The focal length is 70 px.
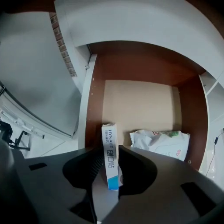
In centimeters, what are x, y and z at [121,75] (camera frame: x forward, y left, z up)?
(18.3, -2.9, 11.1)

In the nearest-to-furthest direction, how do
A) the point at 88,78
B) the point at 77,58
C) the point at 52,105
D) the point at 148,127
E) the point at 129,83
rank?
the point at 77,58 → the point at 88,78 → the point at 148,127 → the point at 129,83 → the point at 52,105

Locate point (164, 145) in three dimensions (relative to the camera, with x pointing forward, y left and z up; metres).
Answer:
(0.117, -0.120, -0.076)

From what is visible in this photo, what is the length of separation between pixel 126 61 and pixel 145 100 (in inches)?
4.85

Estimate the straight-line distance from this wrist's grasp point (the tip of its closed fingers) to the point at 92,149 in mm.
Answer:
30

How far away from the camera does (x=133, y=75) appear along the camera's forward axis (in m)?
0.181

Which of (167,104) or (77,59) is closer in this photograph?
(77,59)

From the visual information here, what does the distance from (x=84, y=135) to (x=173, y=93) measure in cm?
29.8

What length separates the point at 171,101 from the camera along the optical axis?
0.182 metres

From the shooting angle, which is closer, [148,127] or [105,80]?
[148,127]

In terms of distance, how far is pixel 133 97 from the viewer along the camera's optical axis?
194mm

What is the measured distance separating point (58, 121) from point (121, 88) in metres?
0.564

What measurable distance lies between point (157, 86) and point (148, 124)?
13.3 centimetres

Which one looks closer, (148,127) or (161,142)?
(161,142)

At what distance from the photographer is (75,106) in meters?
0.699

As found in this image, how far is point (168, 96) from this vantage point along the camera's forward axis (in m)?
0.184

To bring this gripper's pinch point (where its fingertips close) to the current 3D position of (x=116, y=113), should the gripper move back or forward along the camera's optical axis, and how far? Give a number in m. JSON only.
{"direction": "forward", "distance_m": 0.085}

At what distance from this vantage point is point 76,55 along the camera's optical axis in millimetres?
77

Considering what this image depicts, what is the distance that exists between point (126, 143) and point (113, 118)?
0.079m

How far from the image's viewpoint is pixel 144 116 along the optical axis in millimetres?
182

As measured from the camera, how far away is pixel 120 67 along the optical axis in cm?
15.8

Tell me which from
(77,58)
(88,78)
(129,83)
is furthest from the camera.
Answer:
(129,83)

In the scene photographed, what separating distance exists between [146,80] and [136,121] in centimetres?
13.7

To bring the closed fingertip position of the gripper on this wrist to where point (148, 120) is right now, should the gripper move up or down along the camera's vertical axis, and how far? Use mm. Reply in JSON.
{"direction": "up", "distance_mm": 30}

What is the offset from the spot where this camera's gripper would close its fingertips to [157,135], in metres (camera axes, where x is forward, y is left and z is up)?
(0.026, -0.113, -0.002)

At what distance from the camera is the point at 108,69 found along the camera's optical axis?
0.542ft

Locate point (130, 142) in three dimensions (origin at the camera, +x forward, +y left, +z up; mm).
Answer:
(172, -52, -85)
